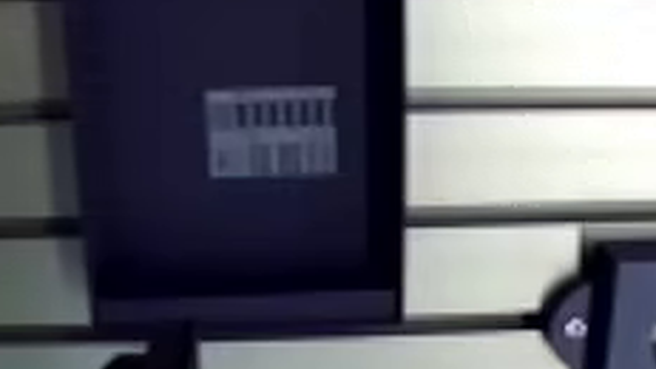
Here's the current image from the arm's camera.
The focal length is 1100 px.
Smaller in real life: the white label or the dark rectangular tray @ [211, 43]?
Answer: The white label
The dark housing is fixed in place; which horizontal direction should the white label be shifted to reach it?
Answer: Right
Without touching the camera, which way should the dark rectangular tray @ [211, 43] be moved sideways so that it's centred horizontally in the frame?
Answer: Right
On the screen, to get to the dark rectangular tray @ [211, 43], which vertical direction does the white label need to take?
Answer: Up
